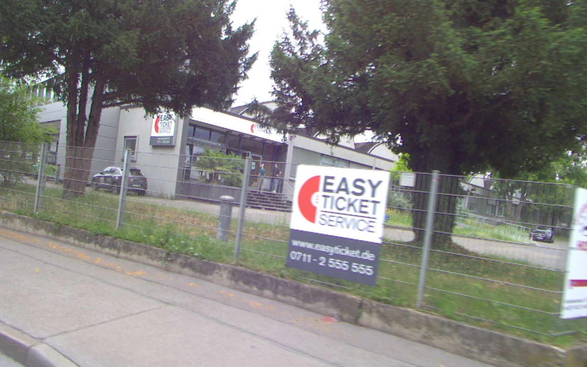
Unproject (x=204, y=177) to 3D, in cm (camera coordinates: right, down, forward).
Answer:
(-491, -32, 2247)

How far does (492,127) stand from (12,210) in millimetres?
10144

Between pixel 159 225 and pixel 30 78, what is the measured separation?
8.40 m

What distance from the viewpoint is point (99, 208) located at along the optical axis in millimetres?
8653

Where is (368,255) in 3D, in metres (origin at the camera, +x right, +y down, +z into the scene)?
(0.87, 0.82, 4.88)

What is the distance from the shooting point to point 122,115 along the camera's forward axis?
1085 inches

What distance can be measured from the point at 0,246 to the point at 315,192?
542 cm

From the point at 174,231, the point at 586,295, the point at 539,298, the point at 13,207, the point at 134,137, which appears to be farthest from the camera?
the point at 134,137

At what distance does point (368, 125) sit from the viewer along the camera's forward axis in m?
10.2

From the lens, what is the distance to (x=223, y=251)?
6.23 m

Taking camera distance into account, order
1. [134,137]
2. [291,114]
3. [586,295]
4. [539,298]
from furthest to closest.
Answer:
1. [134,137]
2. [291,114]
3. [539,298]
4. [586,295]

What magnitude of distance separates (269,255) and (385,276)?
5.45ft

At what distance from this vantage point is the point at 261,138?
88.9ft

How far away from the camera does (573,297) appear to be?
431cm

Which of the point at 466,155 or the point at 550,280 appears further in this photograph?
the point at 466,155

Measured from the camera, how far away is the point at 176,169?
22.7m

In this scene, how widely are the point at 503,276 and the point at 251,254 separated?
449 centimetres

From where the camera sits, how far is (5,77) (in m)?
11.8

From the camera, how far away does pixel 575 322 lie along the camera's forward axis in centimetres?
476

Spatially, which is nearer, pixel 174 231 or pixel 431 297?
pixel 431 297

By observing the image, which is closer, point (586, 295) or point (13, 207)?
point (586, 295)

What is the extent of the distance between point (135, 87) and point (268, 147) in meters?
19.2

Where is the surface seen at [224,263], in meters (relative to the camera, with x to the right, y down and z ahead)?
(-0.98, 1.09, 5.74)
